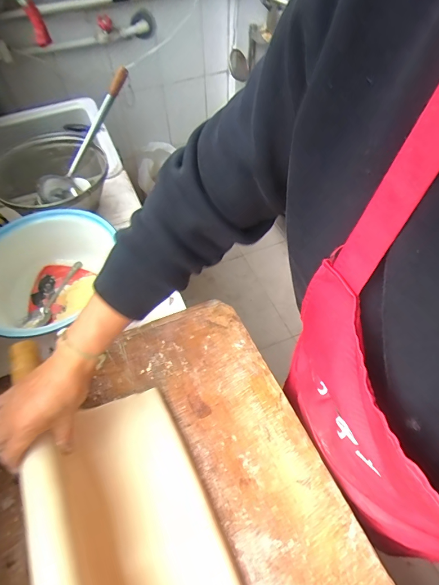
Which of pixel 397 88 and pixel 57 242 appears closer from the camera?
pixel 397 88

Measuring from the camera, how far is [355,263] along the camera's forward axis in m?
0.20

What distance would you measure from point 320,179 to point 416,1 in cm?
9.1

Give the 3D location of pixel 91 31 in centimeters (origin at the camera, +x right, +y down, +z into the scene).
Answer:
(-43.5, -88.6, 117.7)

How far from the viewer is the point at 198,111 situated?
5.489 feet

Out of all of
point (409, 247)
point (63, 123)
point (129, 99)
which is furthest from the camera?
point (63, 123)

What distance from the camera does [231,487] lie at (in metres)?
0.47

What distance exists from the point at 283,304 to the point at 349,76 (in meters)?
1.30

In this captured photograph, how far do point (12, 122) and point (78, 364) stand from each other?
93.6 centimetres

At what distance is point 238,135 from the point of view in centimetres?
27.2

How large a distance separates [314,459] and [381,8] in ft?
1.64

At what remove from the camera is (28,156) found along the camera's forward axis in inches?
33.61

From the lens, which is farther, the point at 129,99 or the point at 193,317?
the point at 129,99

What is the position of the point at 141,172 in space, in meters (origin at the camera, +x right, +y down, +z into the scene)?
(-0.339, -0.520, 1.506)

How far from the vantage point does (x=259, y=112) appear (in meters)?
0.25

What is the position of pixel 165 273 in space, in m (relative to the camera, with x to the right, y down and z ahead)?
(-0.056, -0.020, 0.364)

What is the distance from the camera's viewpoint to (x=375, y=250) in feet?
0.61

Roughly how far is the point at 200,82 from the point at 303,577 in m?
1.72

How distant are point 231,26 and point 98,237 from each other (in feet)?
3.82

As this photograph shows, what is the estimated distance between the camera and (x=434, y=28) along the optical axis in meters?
0.15

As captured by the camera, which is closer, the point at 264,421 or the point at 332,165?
the point at 332,165

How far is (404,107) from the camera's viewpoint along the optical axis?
0.17 meters

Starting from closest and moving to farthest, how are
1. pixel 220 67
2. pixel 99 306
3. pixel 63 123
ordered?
pixel 99 306
pixel 63 123
pixel 220 67
